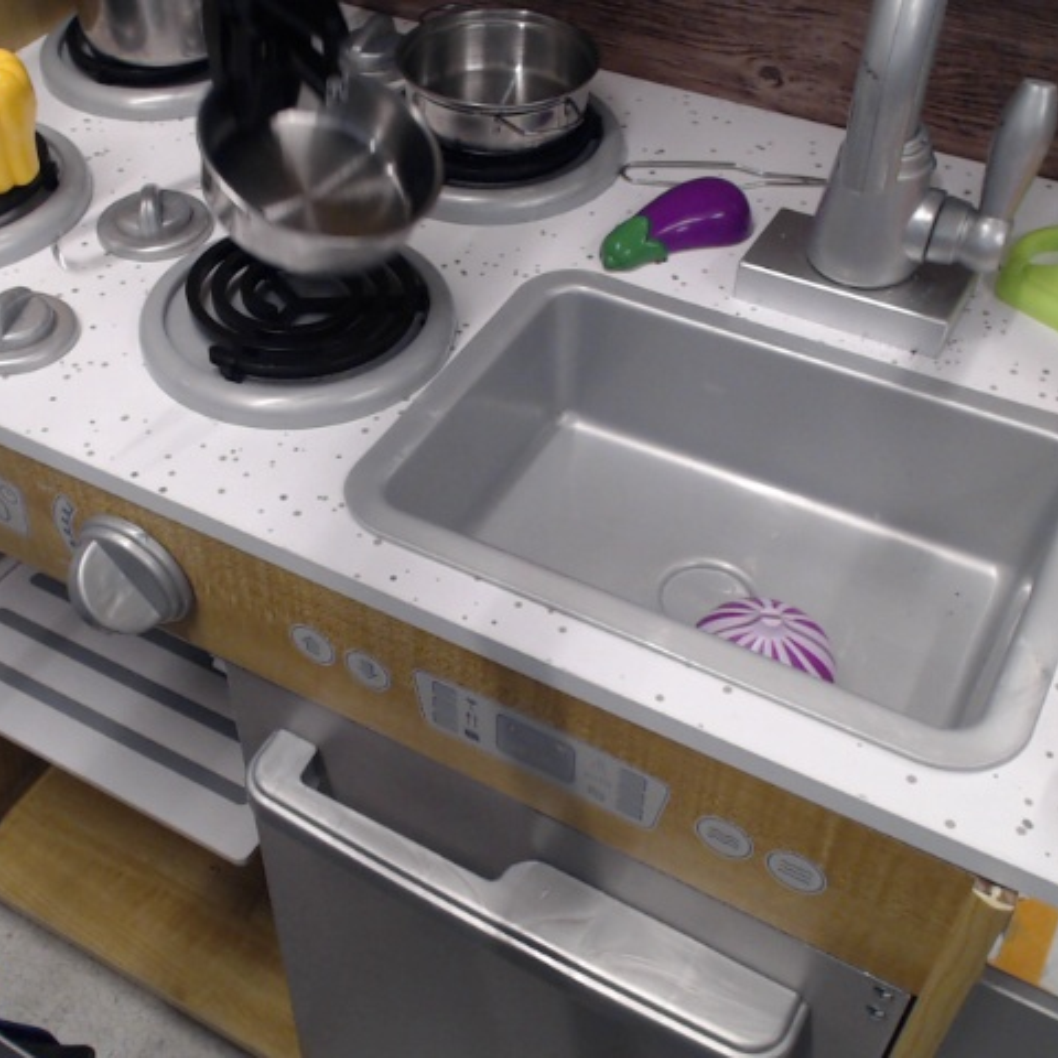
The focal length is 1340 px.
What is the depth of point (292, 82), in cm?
54.0
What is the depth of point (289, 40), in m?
0.503
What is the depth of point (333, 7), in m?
0.488
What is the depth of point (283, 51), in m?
0.508
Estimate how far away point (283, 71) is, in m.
0.535
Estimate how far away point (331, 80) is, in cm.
50.0
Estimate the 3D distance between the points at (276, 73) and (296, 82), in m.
0.009
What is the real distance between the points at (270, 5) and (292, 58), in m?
0.021
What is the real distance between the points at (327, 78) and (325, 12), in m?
0.023
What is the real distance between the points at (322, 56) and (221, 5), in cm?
5.5
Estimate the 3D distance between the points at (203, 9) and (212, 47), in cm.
1.4
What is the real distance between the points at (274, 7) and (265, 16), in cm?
0.5
